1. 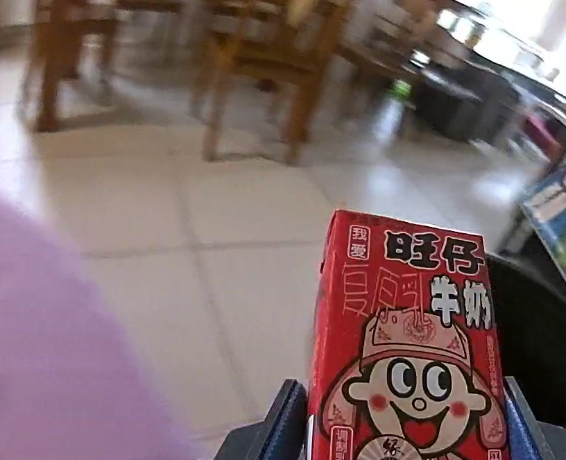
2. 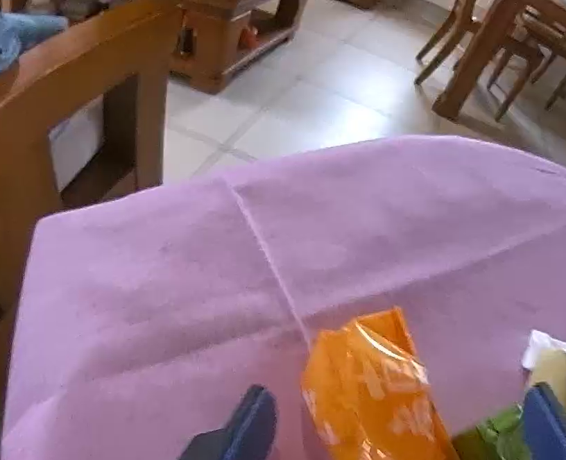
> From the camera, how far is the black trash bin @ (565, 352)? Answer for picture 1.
Its depth is about 0.32 m.
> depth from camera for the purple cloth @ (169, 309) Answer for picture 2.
The depth is 0.18 m.
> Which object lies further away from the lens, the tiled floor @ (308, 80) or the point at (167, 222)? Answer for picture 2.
The tiled floor @ (308, 80), I'd say.
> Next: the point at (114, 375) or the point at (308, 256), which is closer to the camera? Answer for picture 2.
The point at (114, 375) is the nearer one.
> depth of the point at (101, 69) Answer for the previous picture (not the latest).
2.31 m from the camera.
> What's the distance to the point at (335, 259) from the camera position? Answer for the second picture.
The point at (335, 259) sits about 0.22 m away.
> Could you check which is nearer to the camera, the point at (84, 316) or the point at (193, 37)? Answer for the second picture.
The point at (84, 316) is nearer the lens.
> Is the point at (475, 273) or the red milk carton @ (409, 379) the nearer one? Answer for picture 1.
Pretty sure it's the red milk carton @ (409, 379).
